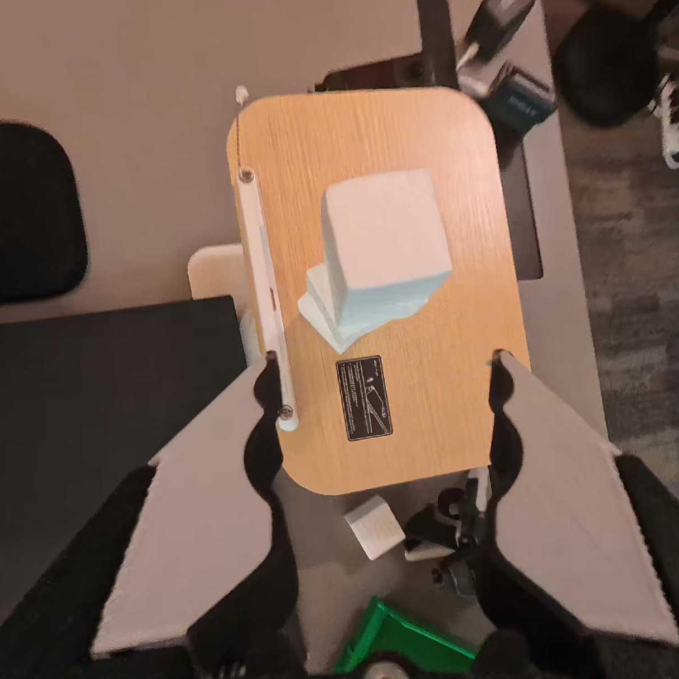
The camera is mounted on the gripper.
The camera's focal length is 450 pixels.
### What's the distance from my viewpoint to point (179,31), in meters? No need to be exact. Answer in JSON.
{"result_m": 0.61}

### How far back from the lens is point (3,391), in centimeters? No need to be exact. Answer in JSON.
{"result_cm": 50}

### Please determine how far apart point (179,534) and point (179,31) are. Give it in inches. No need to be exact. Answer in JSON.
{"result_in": 27}

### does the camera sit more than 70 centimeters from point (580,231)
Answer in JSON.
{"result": true}

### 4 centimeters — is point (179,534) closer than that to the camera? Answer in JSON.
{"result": false}

